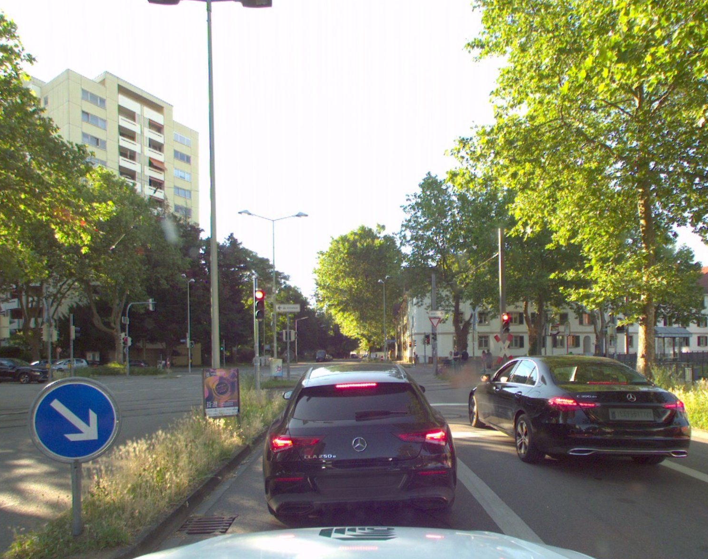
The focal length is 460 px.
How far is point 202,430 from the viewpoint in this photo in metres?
7.54

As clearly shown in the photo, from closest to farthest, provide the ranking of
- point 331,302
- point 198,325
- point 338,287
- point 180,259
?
point 180,259 → point 198,325 → point 338,287 → point 331,302

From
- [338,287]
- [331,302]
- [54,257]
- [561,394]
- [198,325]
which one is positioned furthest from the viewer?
[331,302]

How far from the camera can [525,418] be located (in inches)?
240

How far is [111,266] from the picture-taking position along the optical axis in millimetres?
36599

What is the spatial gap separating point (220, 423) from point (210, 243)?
3.28 meters

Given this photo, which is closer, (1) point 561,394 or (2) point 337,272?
(1) point 561,394

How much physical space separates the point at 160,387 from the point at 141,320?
36740 mm

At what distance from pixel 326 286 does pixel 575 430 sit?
2392 inches

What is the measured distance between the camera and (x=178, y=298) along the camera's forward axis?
54.2 metres

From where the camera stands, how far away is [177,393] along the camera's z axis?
18712 millimetres

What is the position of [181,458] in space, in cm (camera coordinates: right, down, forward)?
(-213, 217, 536)

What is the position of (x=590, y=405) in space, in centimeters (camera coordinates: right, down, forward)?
(272, 144, 516)

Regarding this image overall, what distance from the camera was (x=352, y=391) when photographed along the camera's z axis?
4.09m

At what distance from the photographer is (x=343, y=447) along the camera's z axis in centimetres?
355

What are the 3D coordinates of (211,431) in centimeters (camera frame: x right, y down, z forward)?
(-230, 240, 708)

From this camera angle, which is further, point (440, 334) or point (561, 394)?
point (440, 334)

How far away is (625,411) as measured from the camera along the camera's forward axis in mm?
5164

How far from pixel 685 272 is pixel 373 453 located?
45.3 ft

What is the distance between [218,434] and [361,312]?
58409 millimetres

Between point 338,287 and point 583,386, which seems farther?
point 338,287

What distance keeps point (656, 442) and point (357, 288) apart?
57.3 metres

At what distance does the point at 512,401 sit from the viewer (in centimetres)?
650
